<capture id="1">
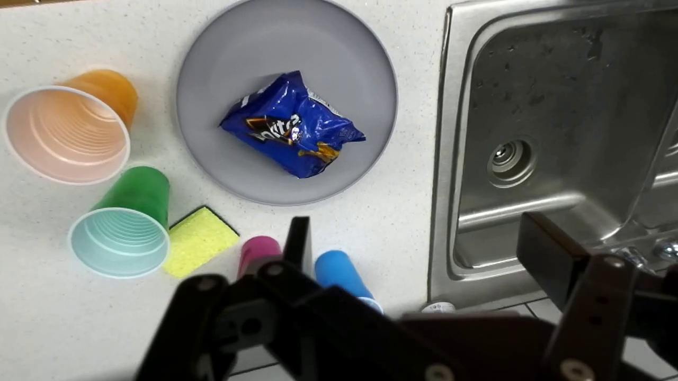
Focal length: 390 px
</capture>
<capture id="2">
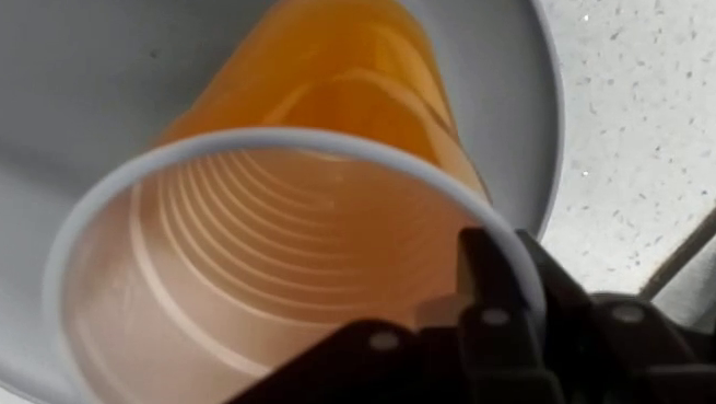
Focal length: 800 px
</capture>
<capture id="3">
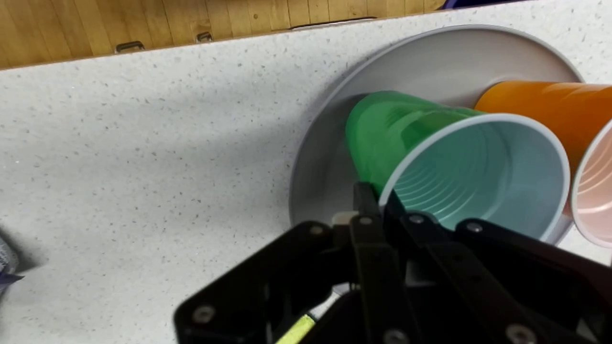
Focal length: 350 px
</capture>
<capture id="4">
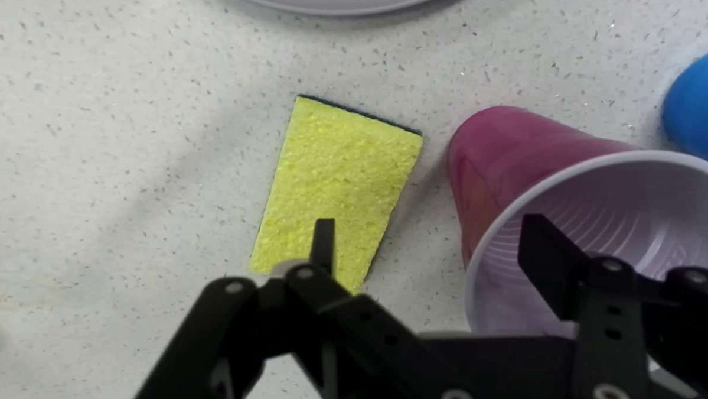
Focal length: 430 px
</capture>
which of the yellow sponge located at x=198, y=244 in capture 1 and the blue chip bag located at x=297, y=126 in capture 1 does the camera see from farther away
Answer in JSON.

{"value": "yellow sponge"}

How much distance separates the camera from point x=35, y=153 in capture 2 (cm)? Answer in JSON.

{"value_cm": 29.5}

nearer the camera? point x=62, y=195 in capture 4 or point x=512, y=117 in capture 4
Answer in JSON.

{"value": "point x=512, y=117 in capture 4"}

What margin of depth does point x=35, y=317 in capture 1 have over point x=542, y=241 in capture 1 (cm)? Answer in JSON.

{"value_cm": 41.4}

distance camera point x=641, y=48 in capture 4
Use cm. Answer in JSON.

{"value_cm": 22.1}

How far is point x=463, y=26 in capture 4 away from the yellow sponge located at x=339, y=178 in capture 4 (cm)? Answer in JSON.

{"value_cm": 10.0}

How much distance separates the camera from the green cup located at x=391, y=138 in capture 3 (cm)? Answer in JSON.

{"value_cm": 16.8}

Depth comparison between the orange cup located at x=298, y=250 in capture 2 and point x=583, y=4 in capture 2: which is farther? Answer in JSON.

{"value": "point x=583, y=4 in capture 2"}

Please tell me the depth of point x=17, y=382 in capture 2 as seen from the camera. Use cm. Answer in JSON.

{"value_cm": 33.6}

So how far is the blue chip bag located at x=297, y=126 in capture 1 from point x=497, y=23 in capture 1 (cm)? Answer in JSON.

{"value_cm": 28.1}

